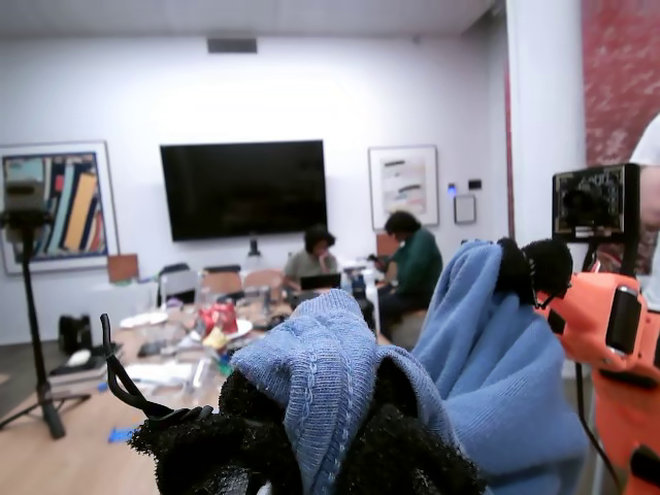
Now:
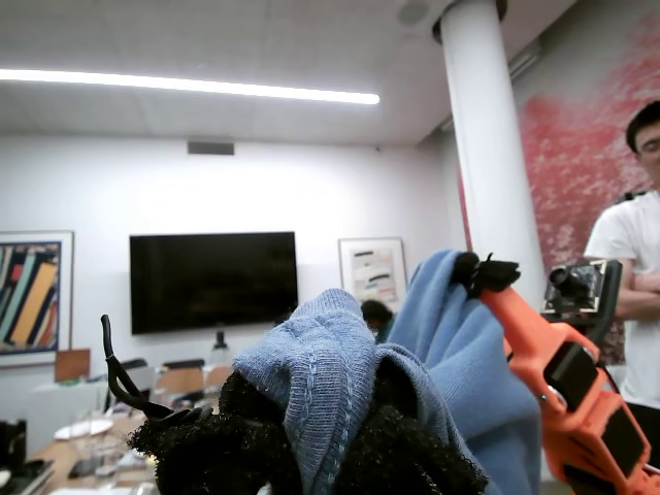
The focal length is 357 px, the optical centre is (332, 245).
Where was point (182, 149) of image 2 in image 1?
[202, 47]
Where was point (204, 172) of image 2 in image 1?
[226, 75]
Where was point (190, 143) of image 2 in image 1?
[210, 41]
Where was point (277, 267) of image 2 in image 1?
[306, 178]
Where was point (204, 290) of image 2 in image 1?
[236, 200]
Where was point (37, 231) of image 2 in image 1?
[71, 142]
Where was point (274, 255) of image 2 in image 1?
[302, 165]
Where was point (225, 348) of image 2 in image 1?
[258, 255]
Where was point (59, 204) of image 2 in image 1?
[87, 114]
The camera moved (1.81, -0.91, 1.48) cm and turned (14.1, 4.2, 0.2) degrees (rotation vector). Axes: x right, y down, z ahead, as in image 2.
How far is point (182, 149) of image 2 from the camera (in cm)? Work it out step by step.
Match in image 1: (202, 47)
Lens distortion: small
Without the rotation = (202, 47) rotated by (-14.1, -4.2, -0.2) degrees = (185, 147)
Shift in x = 185 − 182 = 3 px, too small to triangulate
Depth ≈ 397.8 cm
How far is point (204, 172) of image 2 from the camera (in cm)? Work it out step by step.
Match in image 1: (226, 75)
Lens distortion: small
Without the rotation = (226, 75) rotated by (-14.1, -4.2, -0.2) degrees = (206, 171)
Shift in x = 206 − 204 = 2 px, too small to triangulate
Depth ≈ 398.0 cm
